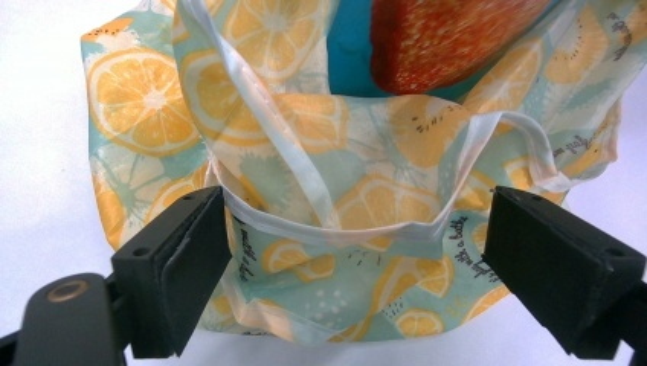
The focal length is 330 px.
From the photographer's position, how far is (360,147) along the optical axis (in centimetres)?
9.7

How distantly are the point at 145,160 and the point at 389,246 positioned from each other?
105mm

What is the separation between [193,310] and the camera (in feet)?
0.227

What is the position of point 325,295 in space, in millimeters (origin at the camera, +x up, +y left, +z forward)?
(-32, -1, 95)

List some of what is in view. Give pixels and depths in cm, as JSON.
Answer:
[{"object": "pouch", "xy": [449, 38], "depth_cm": 10.8}]

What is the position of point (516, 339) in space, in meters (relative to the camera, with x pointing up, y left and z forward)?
(-0.082, -0.102, 0.173)

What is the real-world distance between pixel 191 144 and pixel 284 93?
0.241 feet

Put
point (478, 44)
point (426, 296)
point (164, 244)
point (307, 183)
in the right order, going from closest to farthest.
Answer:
point (164, 244) < point (307, 183) < point (478, 44) < point (426, 296)

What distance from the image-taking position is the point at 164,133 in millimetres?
142

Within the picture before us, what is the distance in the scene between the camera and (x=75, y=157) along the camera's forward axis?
169 millimetres

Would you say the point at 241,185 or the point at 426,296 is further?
the point at 426,296

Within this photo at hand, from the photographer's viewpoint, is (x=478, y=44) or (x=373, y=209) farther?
(x=478, y=44)

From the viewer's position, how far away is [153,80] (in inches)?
5.81

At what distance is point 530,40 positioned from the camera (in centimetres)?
12.4

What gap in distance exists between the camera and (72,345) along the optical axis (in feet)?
0.147

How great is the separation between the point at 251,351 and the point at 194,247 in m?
0.099

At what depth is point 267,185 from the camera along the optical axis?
90mm

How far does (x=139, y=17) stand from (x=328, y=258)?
15.2 centimetres
